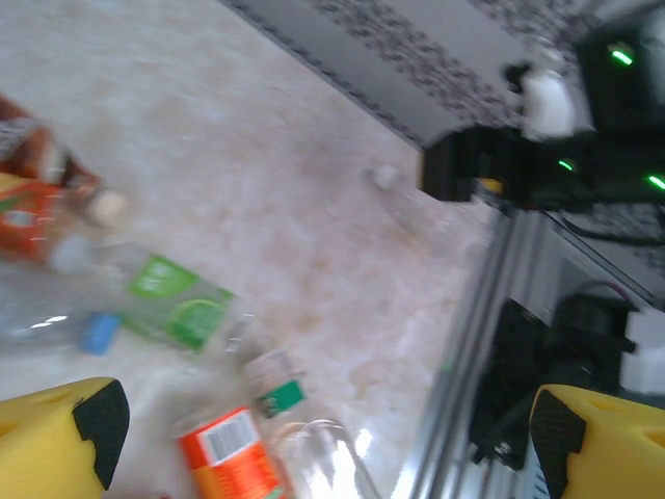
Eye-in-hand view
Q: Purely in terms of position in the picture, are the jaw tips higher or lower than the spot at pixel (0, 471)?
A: Higher.
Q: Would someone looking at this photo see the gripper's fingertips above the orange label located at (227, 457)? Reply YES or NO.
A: YES.
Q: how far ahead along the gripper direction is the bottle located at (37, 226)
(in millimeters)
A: 208mm.
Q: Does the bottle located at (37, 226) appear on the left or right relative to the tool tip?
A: Left.
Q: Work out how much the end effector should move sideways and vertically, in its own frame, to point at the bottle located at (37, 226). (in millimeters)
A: 216mm to the left / 42mm down.
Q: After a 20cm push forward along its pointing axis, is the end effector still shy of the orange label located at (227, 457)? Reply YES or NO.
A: NO.
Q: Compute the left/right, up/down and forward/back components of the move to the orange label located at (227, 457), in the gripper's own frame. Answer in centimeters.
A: 6.9cm to the left / 17.5cm down / 11.8cm forward.
